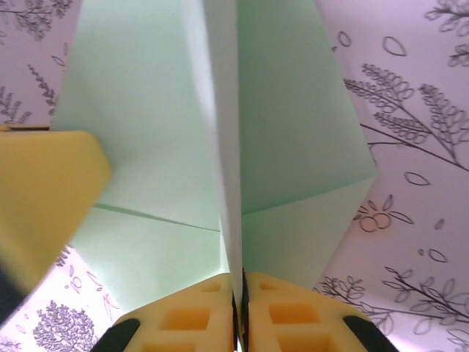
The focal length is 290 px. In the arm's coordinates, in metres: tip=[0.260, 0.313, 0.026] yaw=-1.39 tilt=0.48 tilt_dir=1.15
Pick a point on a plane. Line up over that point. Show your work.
Plane: at (147, 132)
Spot straight below the gripper: (251, 270)
Error right in the picture ≈ -0.043 m
Error up in the picture ≈ 0.049 m
Picture right, in the arm's axes = (cos(yaw), sin(yaw)) = (cos(-1.39), sin(-1.39)) = (0.180, -0.984)
Picture up, in the arm's axes = (-sin(yaw), cos(yaw)) = (0.984, 0.180)
Move = error right × picture right + error up × picture up = -0.043 × (0.180, -0.984) + 0.049 × (0.984, 0.180) = (0.040, 0.051) m
Goal = tip + move = (0.260, 0.313) + (0.040, 0.051) = (0.300, 0.364) m
Length of the move = √(0.040² + 0.051²) = 0.065 m
Lined up already (within 0.02 m)? 0.065 ≥ 0.02, so no
